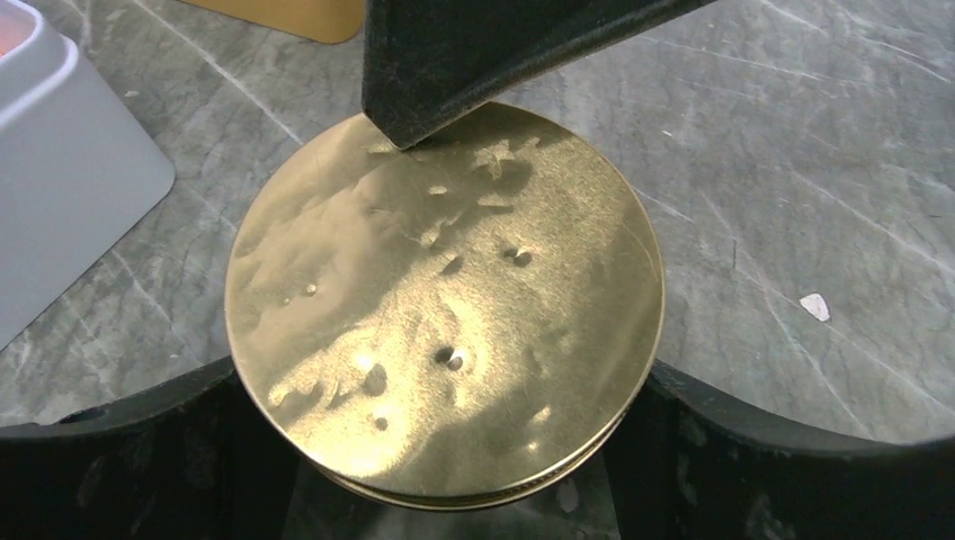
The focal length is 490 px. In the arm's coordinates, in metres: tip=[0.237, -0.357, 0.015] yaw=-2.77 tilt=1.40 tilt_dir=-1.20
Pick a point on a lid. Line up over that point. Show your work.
Lid: at (445, 305)
Going straight down, the gripper lands at: (456, 330)
Error right in the picture ≈ -0.001 m
Error up in the picture ≈ -0.021 m (as if seen from straight overhead; perspective puts the point's pixel above the landing spot)
Picture right, in the arm's axes = (cos(yaw), sin(yaw)) = (cos(-2.77), sin(-2.77)) = (-0.932, -0.363)
Picture up, in the arm's axes = (-sin(yaw), cos(yaw)) = (0.363, -0.932)
Move = error right * picture right + error up * picture up = -0.001 * (-0.932, -0.363) + (-0.021) * (0.363, -0.932) = (-0.007, 0.020) m
New position = tip + move = (0.237, -0.357) + (-0.007, 0.020) = (0.230, -0.337) m
Length of the move = sqrt((-0.007)^2 + 0.020^2) = 0.021 m
Lined up before moving (within 0.02 m)? 0.021 >= 0.02, so no
